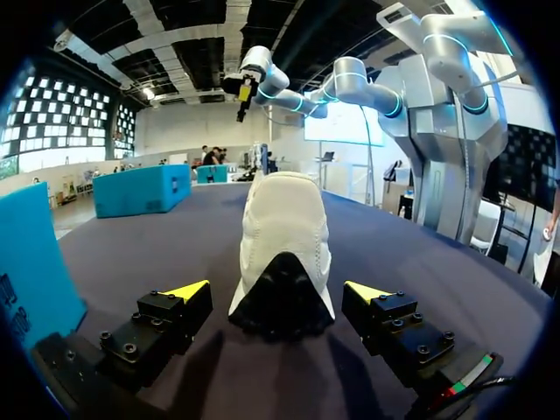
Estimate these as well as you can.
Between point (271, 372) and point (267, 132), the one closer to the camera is point (271, 372).
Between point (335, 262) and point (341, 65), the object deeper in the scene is point (341, 65).
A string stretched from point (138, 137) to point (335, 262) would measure 8.18 m.
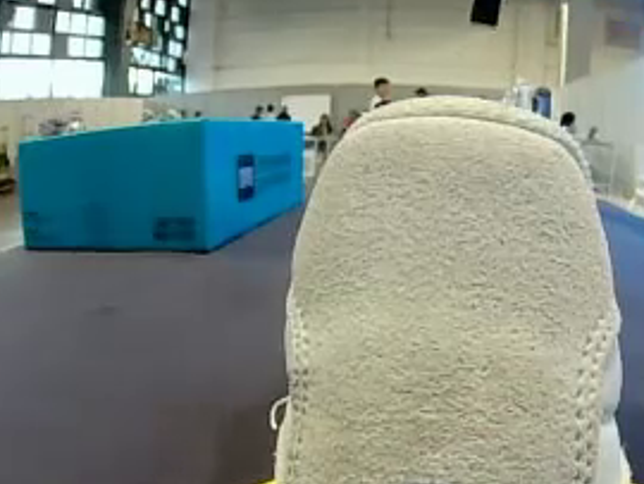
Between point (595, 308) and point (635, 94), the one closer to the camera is point (595, 308).
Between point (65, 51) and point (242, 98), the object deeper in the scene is point (242, 98).
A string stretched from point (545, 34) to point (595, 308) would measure 7.22 m.
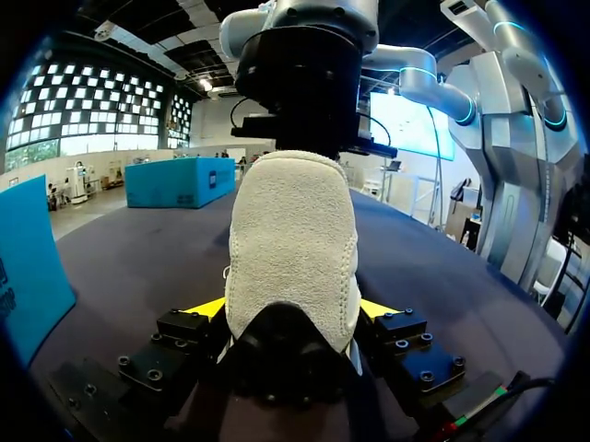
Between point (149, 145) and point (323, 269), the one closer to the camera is point (323, 269).
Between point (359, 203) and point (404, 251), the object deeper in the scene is point (359, 203).
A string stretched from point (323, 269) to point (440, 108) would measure 0.67 m.
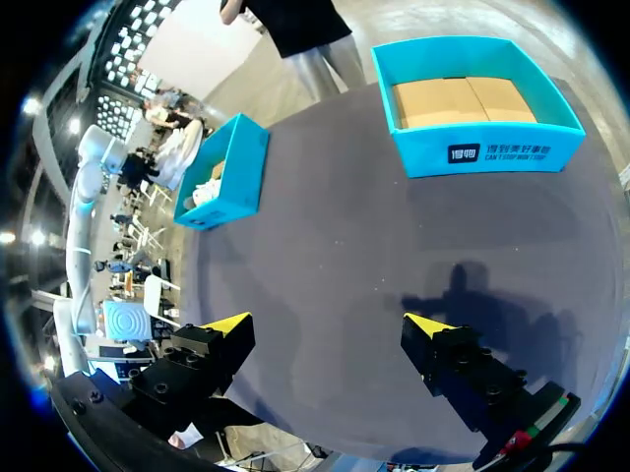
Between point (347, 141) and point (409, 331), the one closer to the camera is point (409, 331).
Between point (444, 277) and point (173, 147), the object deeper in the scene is point (173, 147).
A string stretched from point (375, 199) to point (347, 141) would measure 0.18 m.
